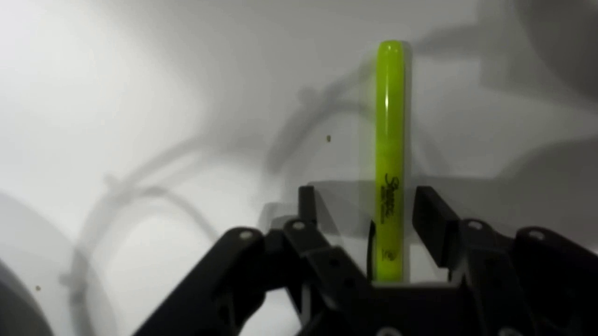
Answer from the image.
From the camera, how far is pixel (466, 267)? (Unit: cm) ~9.5 centimeters
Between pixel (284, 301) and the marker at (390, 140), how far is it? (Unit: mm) ~101 millimeters
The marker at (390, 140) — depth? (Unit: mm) ~154 millimeters
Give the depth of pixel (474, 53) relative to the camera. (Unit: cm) ~15.2 centimeters
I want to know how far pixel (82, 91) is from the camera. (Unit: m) ~0.158 meters
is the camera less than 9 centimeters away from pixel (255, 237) No
